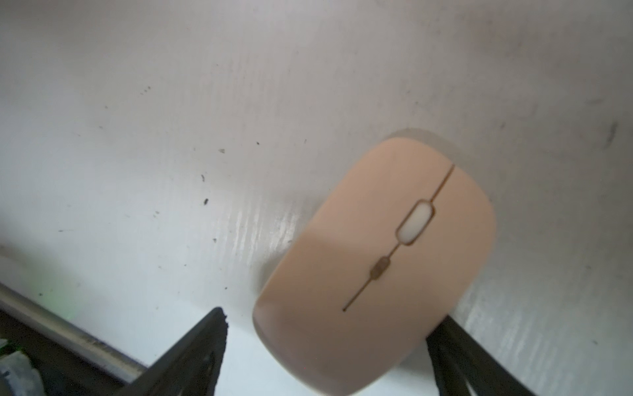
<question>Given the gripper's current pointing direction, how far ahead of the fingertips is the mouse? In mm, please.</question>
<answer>7 millimetres</answer>
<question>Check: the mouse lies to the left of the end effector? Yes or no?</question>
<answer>No</answer>
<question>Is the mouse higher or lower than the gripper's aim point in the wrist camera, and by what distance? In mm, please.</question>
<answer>24 millimetres up</answer>
